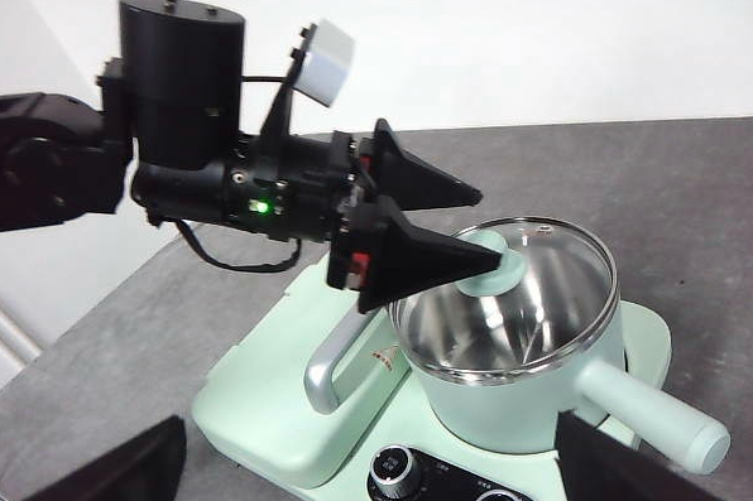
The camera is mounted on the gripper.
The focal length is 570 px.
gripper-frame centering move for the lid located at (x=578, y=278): right by 0.145 meters, down by 0.061 meters
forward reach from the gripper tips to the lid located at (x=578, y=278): 0.273 meters
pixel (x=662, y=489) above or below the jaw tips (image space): below
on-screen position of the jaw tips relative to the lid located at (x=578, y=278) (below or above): below
